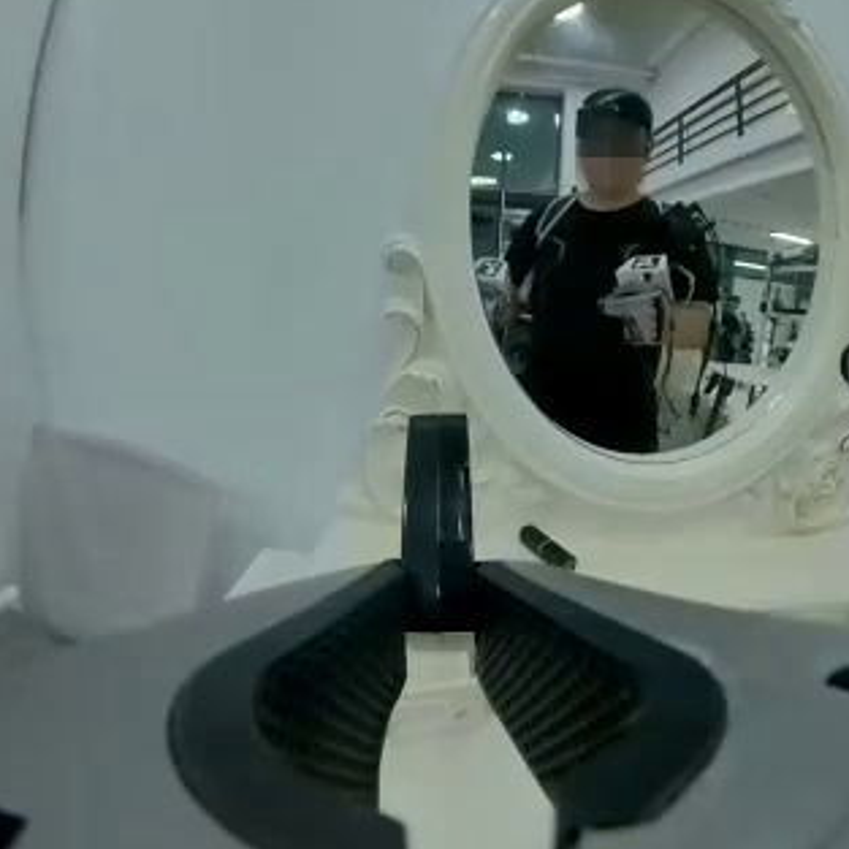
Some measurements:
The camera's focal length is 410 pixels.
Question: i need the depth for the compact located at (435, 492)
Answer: 0.117 meters

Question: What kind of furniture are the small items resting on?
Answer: A white dressing table

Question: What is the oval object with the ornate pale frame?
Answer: It is a mirror.

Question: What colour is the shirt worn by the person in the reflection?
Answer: Black

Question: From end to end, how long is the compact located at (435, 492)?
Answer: 0.064 meters

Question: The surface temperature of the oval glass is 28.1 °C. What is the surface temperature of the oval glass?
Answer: The surface temperature of the oval glass is 28.1 °C.

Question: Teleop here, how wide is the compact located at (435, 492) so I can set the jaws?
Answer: 0.019 meters

